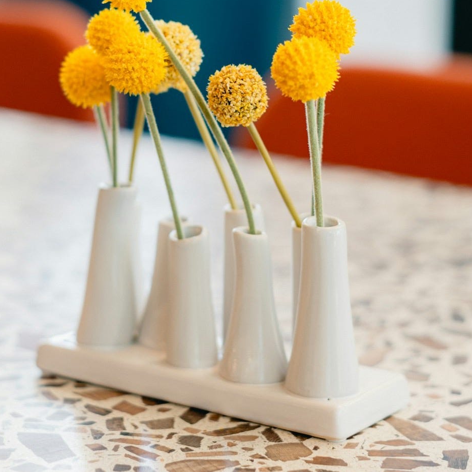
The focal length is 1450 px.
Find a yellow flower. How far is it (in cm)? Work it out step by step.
Location: (182, 52)
Opposite edges: (180, 23), (181, 91)
Size in pixels = √((181 - 180)² + (91 - 23)²) = 68 px
Physical size ≈ 4.4 cm
Depth = focal length · physical size / size in pixels = 1450 · 4.4 / 68 = 93.8 cm
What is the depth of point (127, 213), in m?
1.015
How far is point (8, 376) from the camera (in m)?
1.028
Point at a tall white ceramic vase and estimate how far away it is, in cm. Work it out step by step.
Location: (322, 317)
Opposite edges: (322, 396), (327, 217)
Size in pixels = √((327 - 322)² + (396 - 217)²) = 179 px
Physical size ≈ 11.3 cm
Depth = focal length · physical size / size in pixels = 1450 · 11.3 / 179 = 91.5 cm
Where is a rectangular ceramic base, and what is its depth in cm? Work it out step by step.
Location: (226, 394)
Opposite edges: (37, 357), (405, 404)
Size in pixels = √((405 - 37)² + (404 - 357)²) = 371 px
Physical size ≈ 24.5 cm
Depth = focal length · physical size / size in pixels = 1450 · 24.5 / 371 = 95.8 cm
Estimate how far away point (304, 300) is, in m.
0.916
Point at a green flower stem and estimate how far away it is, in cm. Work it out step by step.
Location: (206, 115)
Opposite edges: (147, 9), (255, 233)
Size in pixels = √((255 - 147)² + (233 - 9)²) = 249 px
Physical size ≈ 15.7 cm
Depth = focal length · physical size / size in pixels = 1450 · 15.7 / 249 = 91.4 cm
